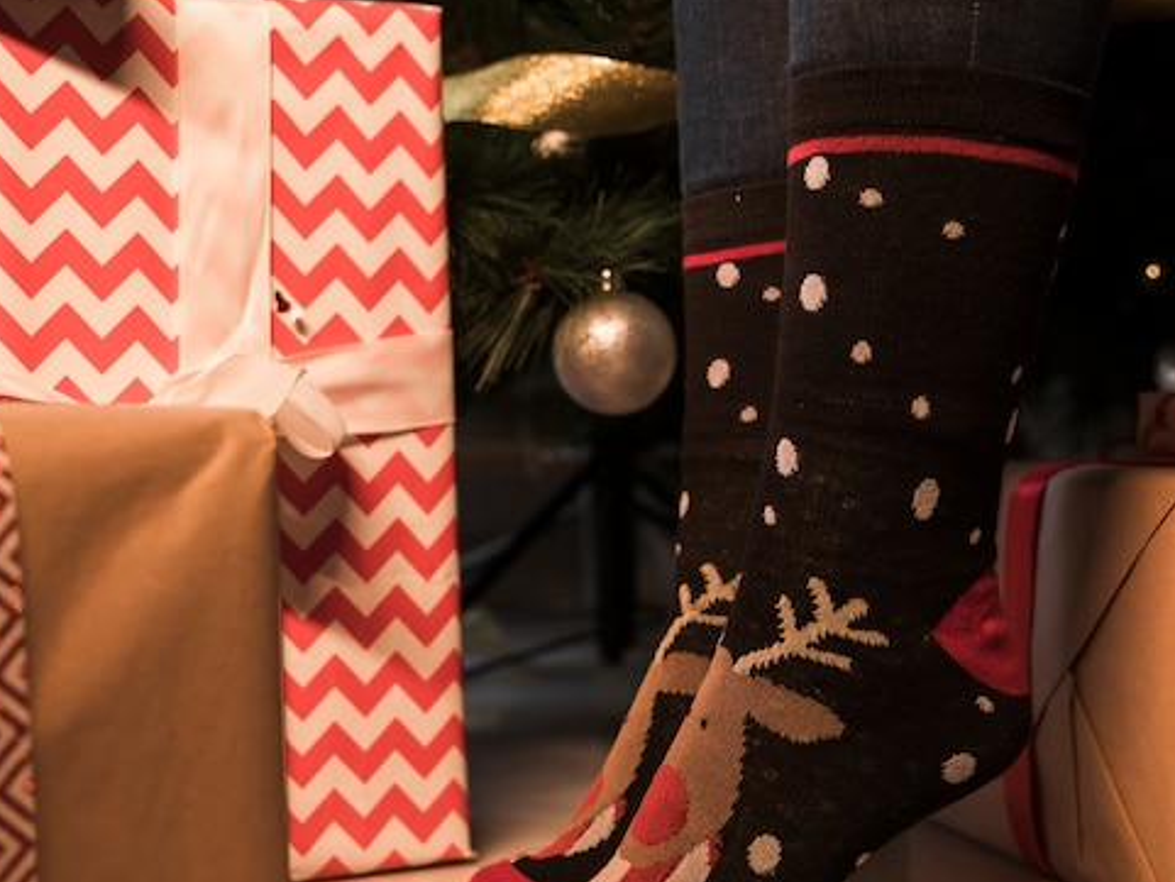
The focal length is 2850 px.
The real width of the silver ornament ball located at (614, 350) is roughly 0.06 m.
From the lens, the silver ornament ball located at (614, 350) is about 1.43 m away.
